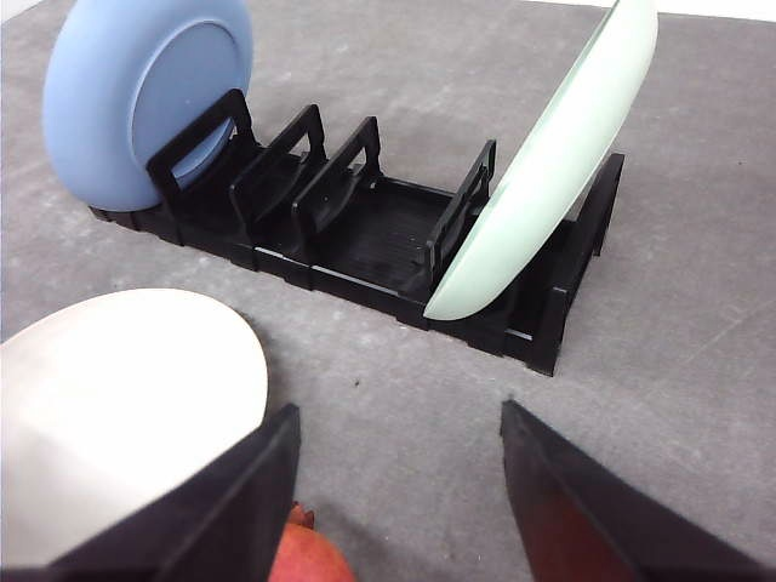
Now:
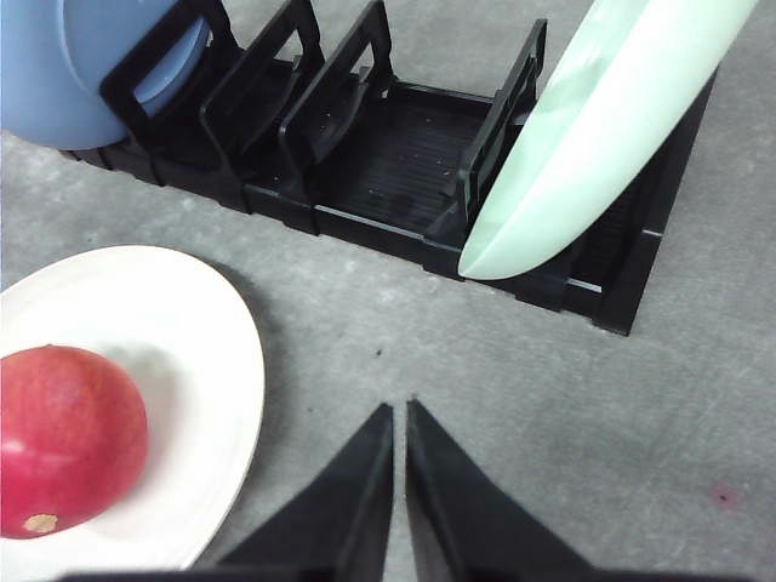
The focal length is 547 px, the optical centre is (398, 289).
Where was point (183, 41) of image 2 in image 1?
[214, 134]
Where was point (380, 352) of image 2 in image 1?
[358, 382]
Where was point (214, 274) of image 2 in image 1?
[230, 313]
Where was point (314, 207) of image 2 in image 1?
[311, 267]
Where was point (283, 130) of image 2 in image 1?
[295, 205]
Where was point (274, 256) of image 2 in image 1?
[274, 305]
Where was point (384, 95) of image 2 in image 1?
[372, 186]
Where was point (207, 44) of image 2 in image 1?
[230, 137]
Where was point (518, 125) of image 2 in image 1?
[474, 215]
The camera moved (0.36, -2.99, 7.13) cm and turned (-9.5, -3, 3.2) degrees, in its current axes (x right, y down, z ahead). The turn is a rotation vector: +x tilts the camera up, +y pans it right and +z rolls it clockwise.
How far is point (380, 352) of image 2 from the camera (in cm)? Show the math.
Match in image 1: (358, 382)
Lens distortion: small
Without the rotation = (358, 382) rotated by (9.5, 3, -3.2) degrees = (390, 292)
Parallax in y = 292 − 352 = -60 px
Pixels from centre = 292 − 289 = 3 px
Depth = (focal length × move down − pixels from centre × move ahead) ÷ parallax = (547 × (-2.99) − 3 × 7.13) ÷ (-60) = (-1635.53 − 21.39) ÷ (-60) = -1656.92 ÷ (-60) = 27.6 cm
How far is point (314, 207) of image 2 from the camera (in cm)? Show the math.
Match in image 1: (311, 267)
Lens distortion: small
Without the rotation = (311, 267) rotated by (9.5, 3, -3.2) degrees = (335, 179)
Parallax in y = 179 − 207 = -28 px
Pixels from centre = 179 − 289 = -110 px
Depth = (focal length × move down − pixels from centre × move ahead) ÷ parallax = (547 × (-2.99) − (-110) × 7.13) ÷ (-28) = (-1635.53 − (-784.3)) ÷ (-28) = -851.23 ÷ (-28) = 30.4 cm
